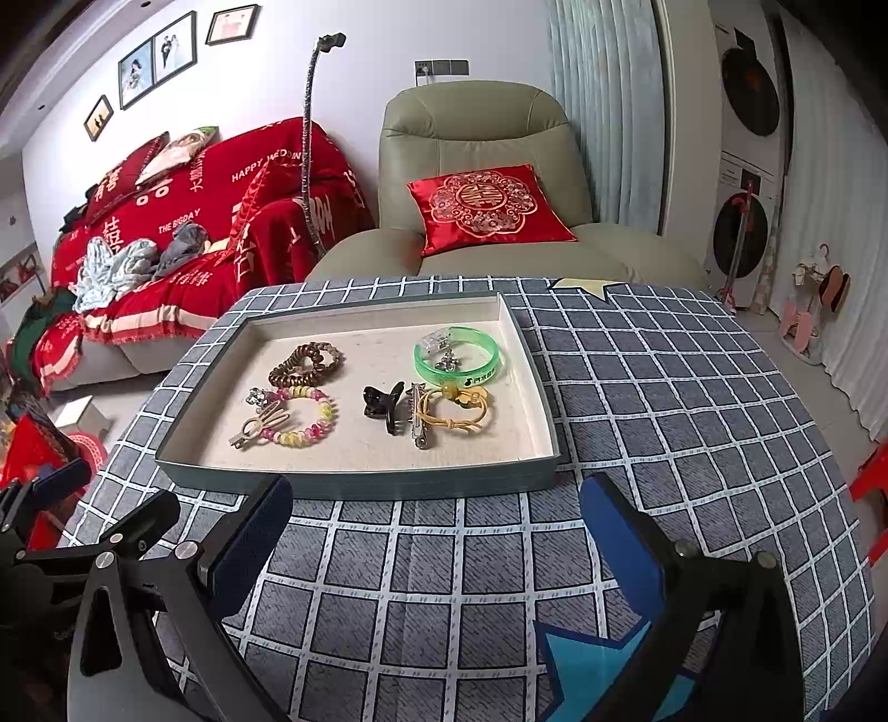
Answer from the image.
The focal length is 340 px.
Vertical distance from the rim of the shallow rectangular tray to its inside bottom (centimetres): 3.0
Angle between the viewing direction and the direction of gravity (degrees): 53
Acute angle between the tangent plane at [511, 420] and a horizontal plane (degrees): 2
